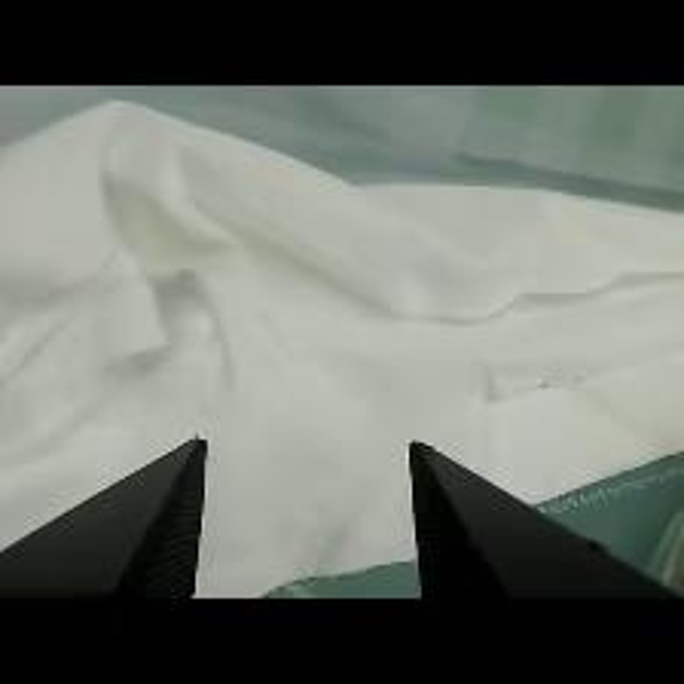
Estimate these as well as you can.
Question: How far does the surface at (236, 221) lie from the point of view of this shot? Report lengths in cm. Reply in plain English.
Answer: That's 23.6 cm.

Question: The surface at (496, 444) or the surface at (44, 502), farther from camera? Reply in plain English.
Answer: The farther one is the surface at (496, 444).

Question: Is the surface at (532, 258) nearer to the point the photo was taken from than the surface at (200, 169)?
Answer: no

Question: Estimate the distance between the camera and the surface at (83, 538). Report lengths in cm. Reply in plain English.
Answer: It's about 7.7 cm away.

Question: Guess how far the surface at (83, 441) is from the lens. Report lengths in cm. Reply in plain English.
Answer: That's 23.6 cm.

Question: What is the distance between the surface at (83, 538) and the surface at (496, 444), measured point to point? Report lengths in cm. Reply in plain English.
Answer: Looks like 33.3 cm.

Question: How far would I have to move to get from the surface at (44, 502) to the surface at (532, 258) in a straight line? Report lengths in cm. Reply in plain English.
Answer: The distance is about 23.3 cm.

